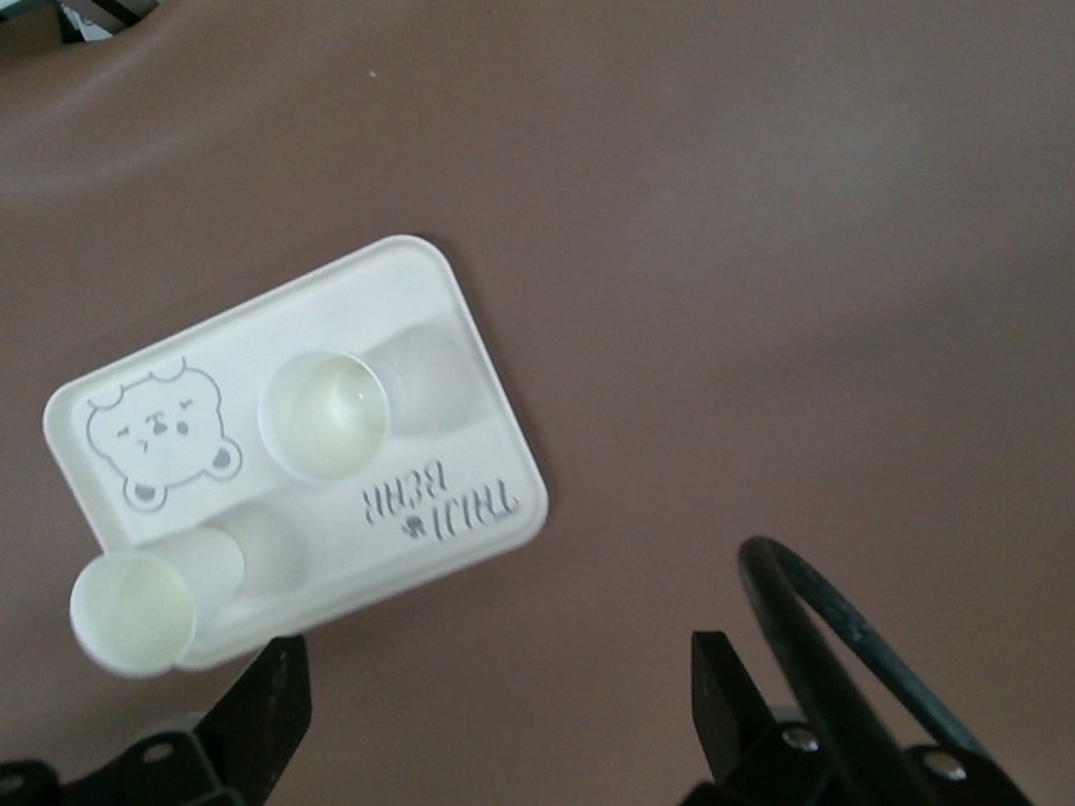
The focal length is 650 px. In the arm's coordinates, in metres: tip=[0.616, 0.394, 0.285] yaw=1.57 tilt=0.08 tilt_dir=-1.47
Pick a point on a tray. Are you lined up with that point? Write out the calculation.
Tray: at (456, 319)
Where the gripper would land: (552, 443)
Offset right in the image: about -0.063 m
Offset up in the image: about 0.083 m
Image right, in the arm's axes = (cos(yaw), sin(yaw)) = (cos(1.57), sin(1.57)) = (0.001, 1.000)
Image up, in the arm's axes = (-sin(yaw), cos(yaw)) = (-1.000, 0.001)
Move = offset right * image right + offset up * image up = -0.063 * (0.001, 1.000) + 0.083 * (-1.000, 0.001) = (-0.083, -0.063) m
New position = tip + move = (0.616, 0.394) + (-0.083, -0.063) = (0.533, 0.331) m
Distance to move = sqrt((-0.083)^2 + (-0.063)^2) = 0.104 m
Lined up (within 0.02 m)? 0.104 >= 0.02, so no
